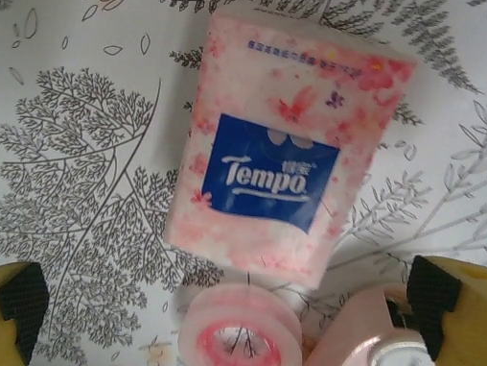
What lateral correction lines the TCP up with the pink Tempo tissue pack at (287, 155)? 0.016 m right.
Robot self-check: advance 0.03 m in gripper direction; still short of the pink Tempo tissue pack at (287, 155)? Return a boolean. False
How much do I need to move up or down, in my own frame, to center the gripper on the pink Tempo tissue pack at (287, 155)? 0.025 m up.
